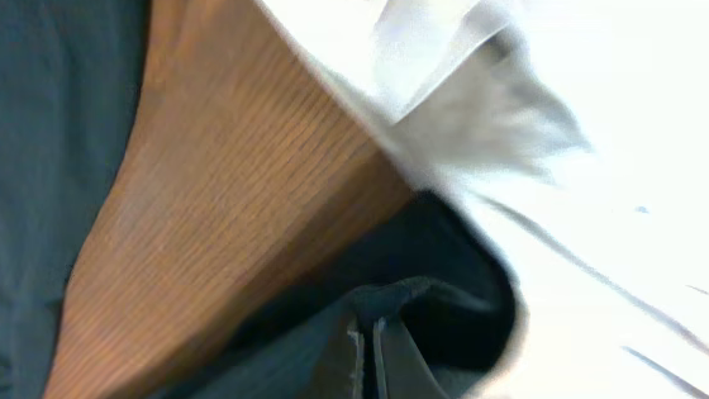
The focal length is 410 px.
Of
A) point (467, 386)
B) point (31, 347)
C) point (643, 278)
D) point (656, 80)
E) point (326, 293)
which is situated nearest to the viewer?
point (656, 80)

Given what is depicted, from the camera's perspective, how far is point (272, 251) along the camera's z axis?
0.636ft

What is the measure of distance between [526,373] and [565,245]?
64mm

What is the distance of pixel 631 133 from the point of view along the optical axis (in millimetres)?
114

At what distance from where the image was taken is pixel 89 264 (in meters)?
0.239

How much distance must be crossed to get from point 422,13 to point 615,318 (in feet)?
0.381

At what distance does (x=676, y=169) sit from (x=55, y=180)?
0.941ft

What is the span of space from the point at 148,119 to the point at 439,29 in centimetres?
15.5

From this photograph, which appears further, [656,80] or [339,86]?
[339,86]

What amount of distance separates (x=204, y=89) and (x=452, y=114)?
119 mm

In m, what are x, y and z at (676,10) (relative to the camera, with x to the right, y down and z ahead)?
(0.079, -0.046, 0.096)

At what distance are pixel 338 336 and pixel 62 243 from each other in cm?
23.3

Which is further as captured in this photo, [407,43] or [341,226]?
[341,226]

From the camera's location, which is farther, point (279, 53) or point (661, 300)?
point (279, 53)

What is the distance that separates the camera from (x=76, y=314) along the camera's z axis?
0.252m

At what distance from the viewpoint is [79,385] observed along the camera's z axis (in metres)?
0.265

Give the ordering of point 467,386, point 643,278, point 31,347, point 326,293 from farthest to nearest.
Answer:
point 31,347
point 326,293
point 467,386
point 643,278

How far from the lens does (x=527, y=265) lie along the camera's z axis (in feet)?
0.459

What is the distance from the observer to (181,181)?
0.668 feet

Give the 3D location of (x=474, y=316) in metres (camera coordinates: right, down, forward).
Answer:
(0.047, 0.045, 0.160)

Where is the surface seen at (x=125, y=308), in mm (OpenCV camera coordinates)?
(-129, 62, 236)

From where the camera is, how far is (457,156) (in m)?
0.133

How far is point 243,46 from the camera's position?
0.177 metres
